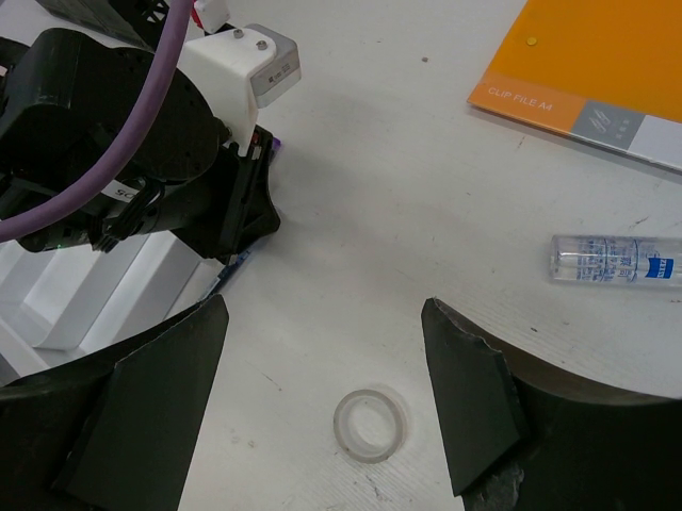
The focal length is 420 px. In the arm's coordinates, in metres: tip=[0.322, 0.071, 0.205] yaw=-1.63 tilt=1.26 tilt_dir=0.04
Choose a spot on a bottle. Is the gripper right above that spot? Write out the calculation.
Bottle: at (595, 260)
Where the gripper would land: (401, 367)
Error right in the picture ~ 0.136 m
Error up in the picture ~ 0.064 m
Picture right, in the arm's axes = (cos(yaw), sin(yaw)) = (cos(-1.63), sin(-1.63)) = (-0.059, -0.998)
Picture up, in the arm's axes = (-sin(yaw), cos(yaw)) = (0.998, -0.059)
Move = error right * picture right + error up * picture up = 0.136 * (-0.059, -0.998) + 0.064 * (0.998, -0.059) = (0.056, -0.140) m
Target = tip + move = (0.322, 0.071) + (0.056, -0.140) = (0.378, -0.069) m
Length of the move = sqrt(0.056**2 + (-0.140)**2) = 0.151 m
Lined up (within 0.02 m)? 0.151 >= 0.02, so no
